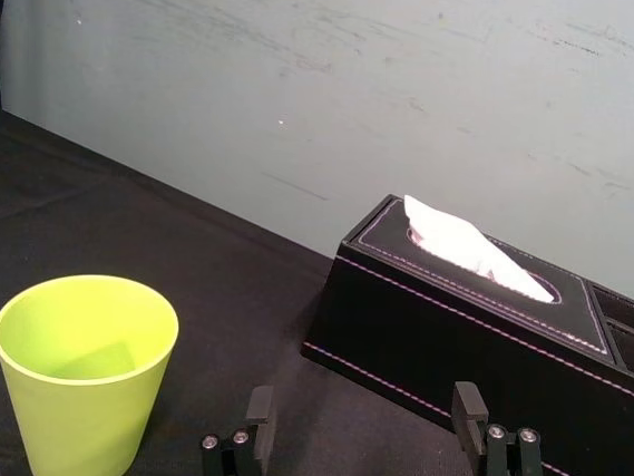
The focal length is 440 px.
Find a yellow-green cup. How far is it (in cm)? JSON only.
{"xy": [83, 341], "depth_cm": 20.3}
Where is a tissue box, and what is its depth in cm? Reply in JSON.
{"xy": [585, 367], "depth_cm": 24.4}
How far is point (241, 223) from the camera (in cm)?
45.2
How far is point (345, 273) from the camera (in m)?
0.276
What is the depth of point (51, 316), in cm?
18.4
